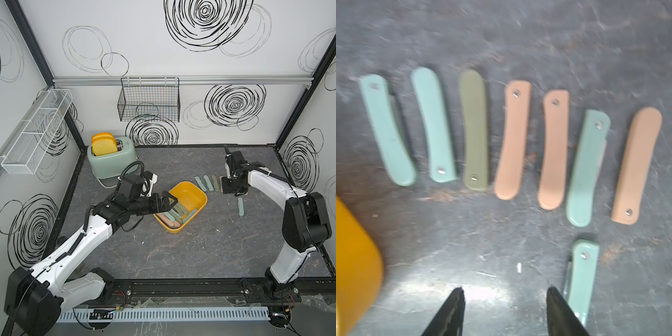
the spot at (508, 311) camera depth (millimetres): 179
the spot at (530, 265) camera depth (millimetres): 179
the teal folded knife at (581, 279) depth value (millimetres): 170
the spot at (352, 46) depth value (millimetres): 178
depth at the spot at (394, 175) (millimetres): 171
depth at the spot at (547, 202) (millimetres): 170
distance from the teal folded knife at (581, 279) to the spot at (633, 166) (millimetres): 105
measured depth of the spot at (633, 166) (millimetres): 167
